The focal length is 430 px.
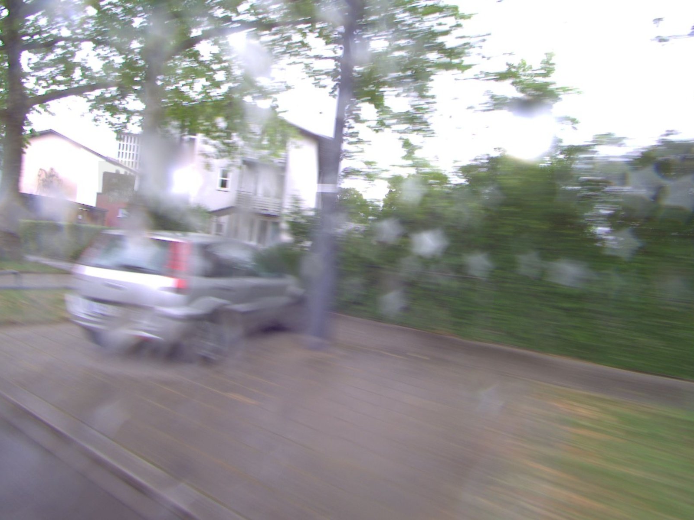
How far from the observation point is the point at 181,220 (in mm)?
16486

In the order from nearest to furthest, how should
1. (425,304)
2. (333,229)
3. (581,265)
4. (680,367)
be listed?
1. (333,229)
2. (680,367)
3. (581,265)
4. (425,304)

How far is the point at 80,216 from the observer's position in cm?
2835

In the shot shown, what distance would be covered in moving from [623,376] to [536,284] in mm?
2096

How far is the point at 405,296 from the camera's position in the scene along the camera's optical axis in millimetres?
9710

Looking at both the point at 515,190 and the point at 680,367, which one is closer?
the point at 680,367

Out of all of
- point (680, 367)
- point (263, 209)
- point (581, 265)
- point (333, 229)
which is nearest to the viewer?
point (333, 229)

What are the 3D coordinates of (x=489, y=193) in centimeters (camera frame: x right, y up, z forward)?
(294, 133, 876)

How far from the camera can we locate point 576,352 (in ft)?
25.0

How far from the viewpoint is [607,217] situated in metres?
7.54

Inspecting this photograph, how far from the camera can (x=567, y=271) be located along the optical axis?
785cm

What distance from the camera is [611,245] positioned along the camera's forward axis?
7.77 metres

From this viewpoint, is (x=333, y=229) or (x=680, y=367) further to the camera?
(x=680, y=367)

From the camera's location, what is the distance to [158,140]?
30.8 ft

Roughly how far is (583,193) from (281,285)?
5.51m

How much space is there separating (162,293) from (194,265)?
0.52 m

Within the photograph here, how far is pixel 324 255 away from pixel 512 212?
180 inches

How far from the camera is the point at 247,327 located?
6.17m

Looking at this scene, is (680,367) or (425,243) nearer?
(680,367)

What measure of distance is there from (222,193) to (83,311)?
22697 millimetres

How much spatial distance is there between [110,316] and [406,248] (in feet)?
26.7

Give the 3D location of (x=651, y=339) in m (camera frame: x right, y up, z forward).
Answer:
(5.23, -1.31, 7.14)

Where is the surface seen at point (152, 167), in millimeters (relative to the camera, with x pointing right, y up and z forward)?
(-4112, 1879, 9252)
